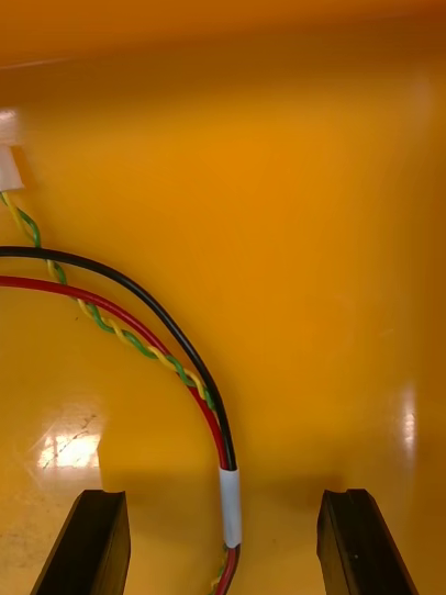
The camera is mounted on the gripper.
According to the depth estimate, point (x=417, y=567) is 0.116 meters from the camera.
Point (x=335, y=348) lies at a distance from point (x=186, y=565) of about 0.074 meters.
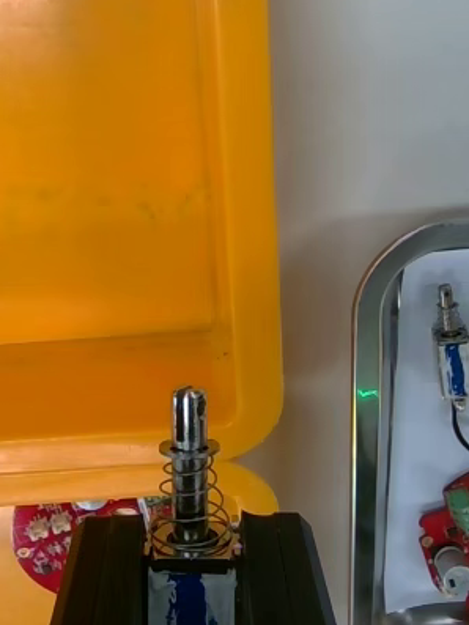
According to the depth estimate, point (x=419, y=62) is 0.241 meters from the camera.
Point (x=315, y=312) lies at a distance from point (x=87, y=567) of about 0.206 meters.
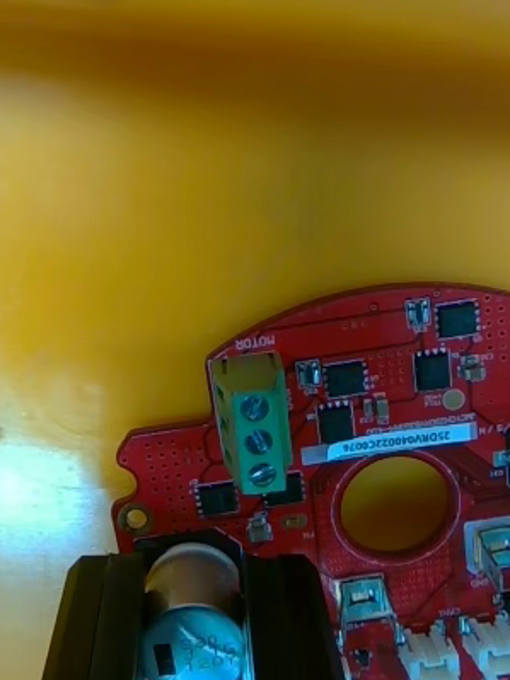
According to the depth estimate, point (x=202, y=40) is 0.089 meters from the camera.
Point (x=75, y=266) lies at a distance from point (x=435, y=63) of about 0.061 meters.
